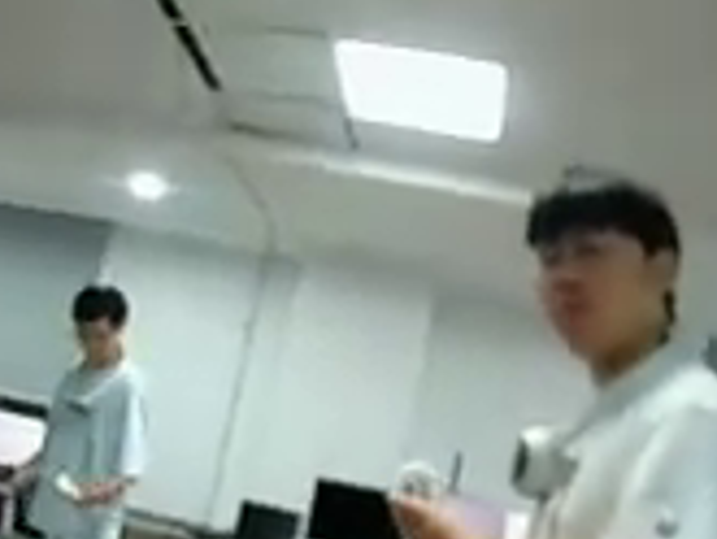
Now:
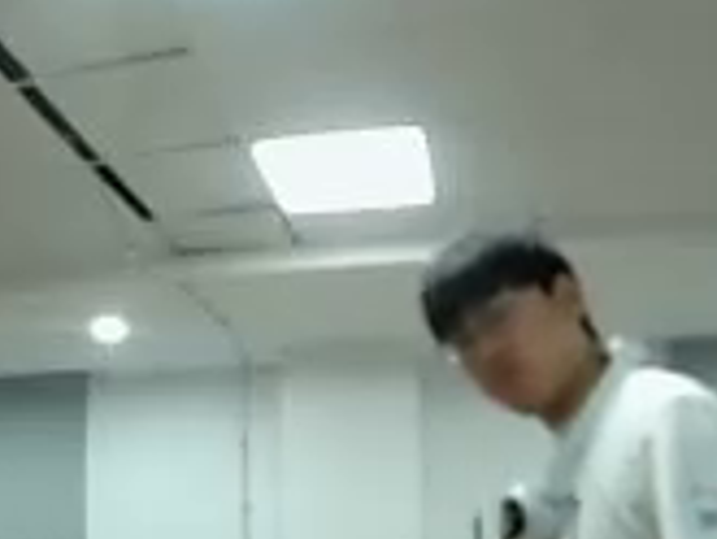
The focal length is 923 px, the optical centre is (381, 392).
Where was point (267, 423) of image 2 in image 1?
[276, 314]
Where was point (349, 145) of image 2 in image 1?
[432, 66]
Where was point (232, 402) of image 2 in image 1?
[247, 285]
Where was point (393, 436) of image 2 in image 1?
[395, 355]
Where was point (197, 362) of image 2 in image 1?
[224, 239]
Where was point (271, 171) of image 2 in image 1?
[348, 72]
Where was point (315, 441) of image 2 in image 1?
[320, 342]
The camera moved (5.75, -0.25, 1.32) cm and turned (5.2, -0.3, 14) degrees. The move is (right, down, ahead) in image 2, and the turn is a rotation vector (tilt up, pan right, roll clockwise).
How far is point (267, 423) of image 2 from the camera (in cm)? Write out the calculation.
Same point in image 1: (276, 314)
Lens distortion: small
Corrected for the turn = (276, 314) rotated by (-5.2, 0.3, -14) degrees = (276, 424)
Parallax in x = 276 - 267 = 9 px, too small to triangulate
Estimated depth ≈ 527.0 cm
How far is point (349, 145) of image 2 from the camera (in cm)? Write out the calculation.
Same point in image 1: (432, 66)
Lens distortion: too large to triangulate
Estimated depth ≈ 309.4 cm
